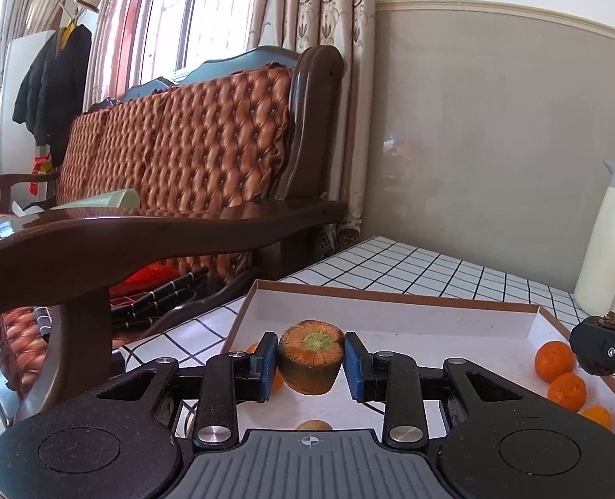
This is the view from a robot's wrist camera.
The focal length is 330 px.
Q1. Work out how far the surface at (227, 130) is from the camera's viewpoint.
A) 0.655 metres B) 0.165 metres C) 0.329 metres
A1. A)

Q2. What distance is there between the surface at (227, 130) and the surface at (191, 362)?
A) 0.538 metres B) 1.061 metres C) 2.093 metres
A2. A)

Q3. What's the distance between the surface at (232, 67) and the surface at (410, 166)?
A) 0.276 metres B) 1.581 metres C) 0.884 metres D) 0.494 metres
A3. D)

Q4. Compute the depth of the surface at (116, 252) in camera coordinates.
A) 0.284 metres B) 0.142 metres
A4. A)

Q5. What's the depth of the surface at (468, 115) in this frame?
A) 2.147 metres B) 0.873 metres C) 1.370 metres D) 0.557 metres
A5. D)

